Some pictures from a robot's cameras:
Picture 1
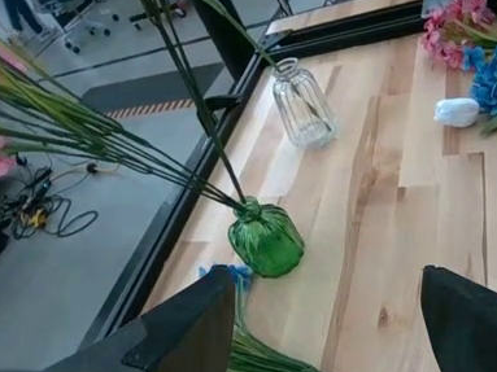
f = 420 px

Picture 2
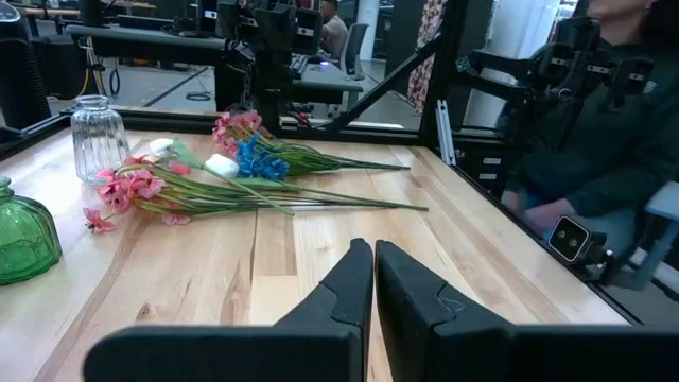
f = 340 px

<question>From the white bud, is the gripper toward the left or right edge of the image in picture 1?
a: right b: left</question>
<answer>b</answer>
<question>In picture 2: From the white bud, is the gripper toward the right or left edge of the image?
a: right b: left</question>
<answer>a</answer>
